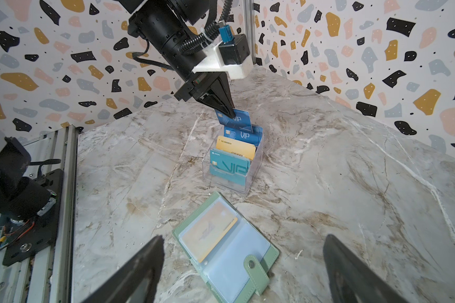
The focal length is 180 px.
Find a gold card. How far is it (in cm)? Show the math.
Pixel: (201, 238)
Edges: (197, 220), (219, 241)
Size in pixels = √((219 − 197)² + (241 − 220)²) = 30 px
Real size ≈ 5.3 cm
Distance = focal length × real size / size in pixels = 180 × 5.3 / 30 = 31.8 cm
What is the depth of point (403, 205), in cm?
31.5
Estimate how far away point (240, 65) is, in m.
0.23
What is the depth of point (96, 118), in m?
0.62
